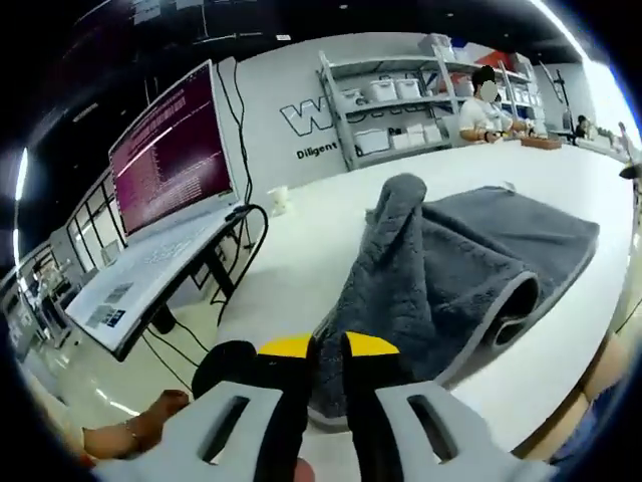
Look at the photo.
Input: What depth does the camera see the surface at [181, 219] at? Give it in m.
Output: Close to 0.283 m.
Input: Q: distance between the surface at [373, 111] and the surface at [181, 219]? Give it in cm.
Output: About 287.7 cm.
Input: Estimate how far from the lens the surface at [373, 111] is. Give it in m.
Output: About 2.428 m.
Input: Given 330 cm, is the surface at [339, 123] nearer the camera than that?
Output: Yes
